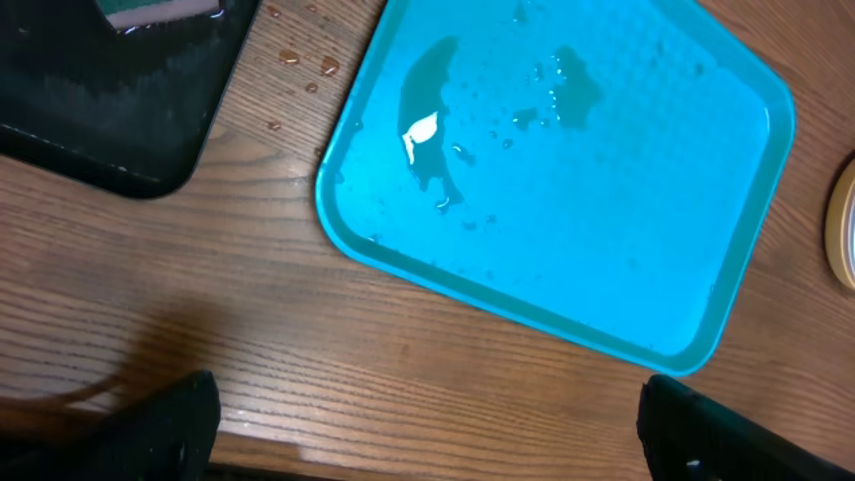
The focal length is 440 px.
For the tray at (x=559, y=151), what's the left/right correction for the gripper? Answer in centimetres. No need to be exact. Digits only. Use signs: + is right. +10
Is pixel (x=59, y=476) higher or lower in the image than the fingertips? lower
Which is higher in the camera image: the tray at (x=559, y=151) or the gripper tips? the tray at (x=559, y=151)
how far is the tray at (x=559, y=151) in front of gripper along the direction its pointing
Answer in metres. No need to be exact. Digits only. 0.27
